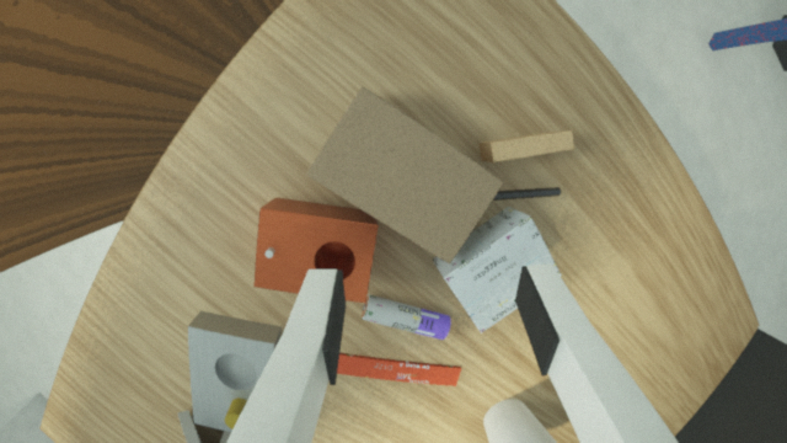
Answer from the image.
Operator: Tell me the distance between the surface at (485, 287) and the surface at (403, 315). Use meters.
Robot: 0.069
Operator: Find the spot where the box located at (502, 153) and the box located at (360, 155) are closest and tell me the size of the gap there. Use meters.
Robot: 0.010
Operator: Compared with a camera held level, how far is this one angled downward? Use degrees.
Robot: 77
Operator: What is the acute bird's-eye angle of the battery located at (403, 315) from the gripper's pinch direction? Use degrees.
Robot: 20
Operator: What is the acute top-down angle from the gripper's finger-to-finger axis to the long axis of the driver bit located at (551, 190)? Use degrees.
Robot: 3
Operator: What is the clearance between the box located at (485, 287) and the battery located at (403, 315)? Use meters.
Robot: 0.014
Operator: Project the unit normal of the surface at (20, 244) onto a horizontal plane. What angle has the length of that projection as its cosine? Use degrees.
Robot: 0
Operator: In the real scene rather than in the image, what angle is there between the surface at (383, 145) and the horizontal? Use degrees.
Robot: 0
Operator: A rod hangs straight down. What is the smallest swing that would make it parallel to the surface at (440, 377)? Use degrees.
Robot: 90
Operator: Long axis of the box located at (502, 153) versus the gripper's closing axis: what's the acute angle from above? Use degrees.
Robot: 10
